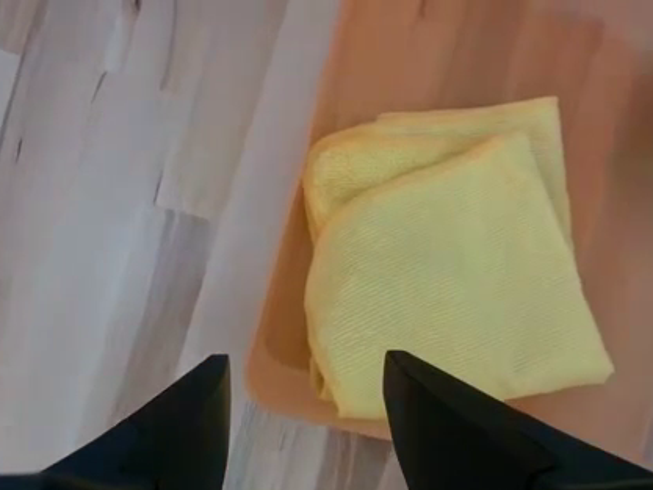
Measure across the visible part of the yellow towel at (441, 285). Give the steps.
Physical size ≈ 13.5 cm
Endpoints: (308, 318), (571, 254)
Size in the image = √((571 − 308)² + (318 − 254)²) = 271 px
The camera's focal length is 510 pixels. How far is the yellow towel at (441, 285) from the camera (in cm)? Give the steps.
Depth = focal length × physical size ÷ size in the image = 510 × 13.5 ÷ 271 = 25.4 cm
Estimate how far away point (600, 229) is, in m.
0.29
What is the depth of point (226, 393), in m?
0.09
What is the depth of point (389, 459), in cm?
29.2
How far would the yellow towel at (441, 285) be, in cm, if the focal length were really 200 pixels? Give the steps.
Depth = focal length × physical size ÷ size in the image = 200 × 13.5 ÷ 271 = 10.0 cm
